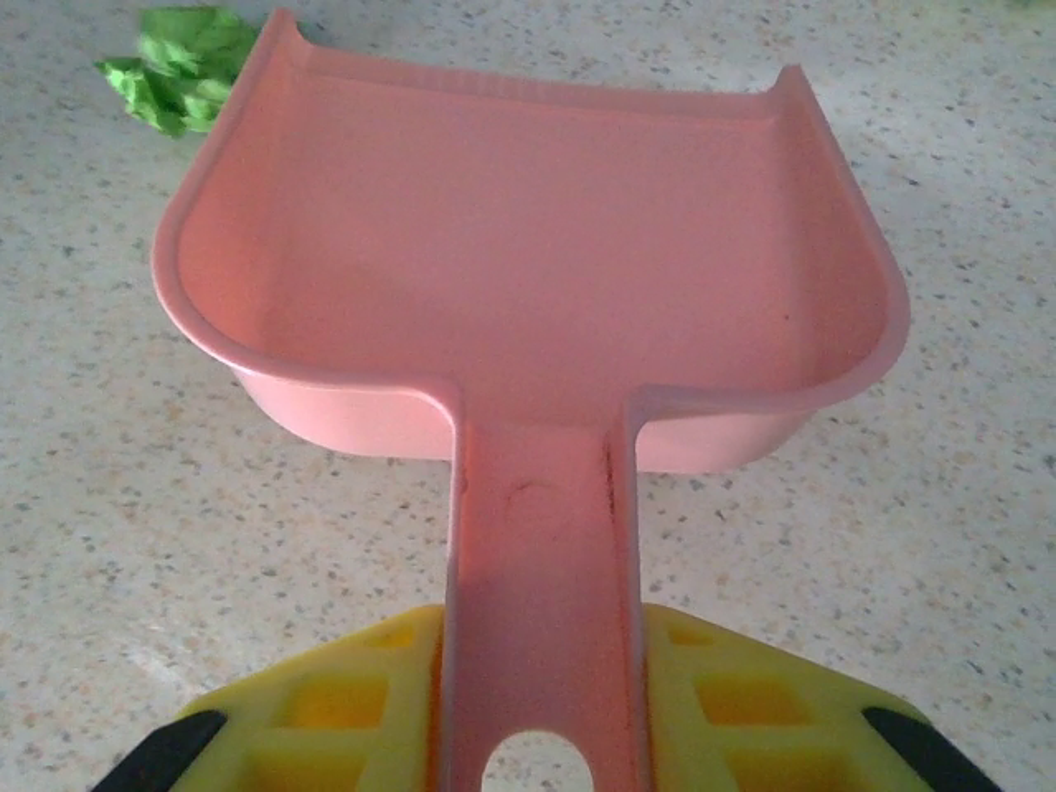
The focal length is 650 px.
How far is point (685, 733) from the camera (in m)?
0.063
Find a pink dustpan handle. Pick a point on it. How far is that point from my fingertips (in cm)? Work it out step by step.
Where the fingertips would meet: pixel (540, 642), depth: about 9.3 cm
Pink dustpan handle: pixel (545, 603), depth: about 8.3 cm
Ahead = object depth - fingertip depth = 8.3 - 9.3 = -1.0 cm
Right of the fingertips: about 0.1 cm
Down from the fingertips: about -0.9 cm
Straight-line distance = sqrt(ahead^2 + right^2 + down^2) = sqrt((-1.0)^2 + 0.1^2 + (-0.9)^2) = 1.3 cm
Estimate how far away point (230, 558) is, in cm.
21.0
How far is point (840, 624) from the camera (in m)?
0.195
